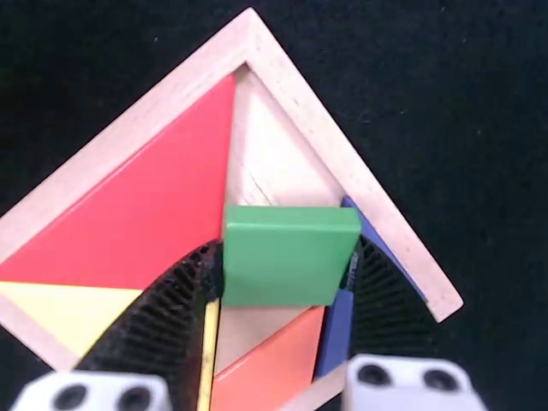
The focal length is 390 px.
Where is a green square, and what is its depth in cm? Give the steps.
Location: (286, 254)
Opposite edges: (223, 255), (349, 257)
Size in pixels = √((349 − 223)² + (257 − 255)²) = 126 px
True size ≈ 3.8 cm
Distance = focal length × true size ÷ size in pixels = 390 × 3.8 ÷ 126 = 11.8 cm
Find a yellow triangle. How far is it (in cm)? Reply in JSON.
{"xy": [77, 314], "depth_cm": 12.9}
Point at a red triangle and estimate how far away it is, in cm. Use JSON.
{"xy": [155, 210], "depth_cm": 12.3}
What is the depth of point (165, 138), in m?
0.118
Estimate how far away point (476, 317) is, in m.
0.150
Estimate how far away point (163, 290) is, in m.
0.101
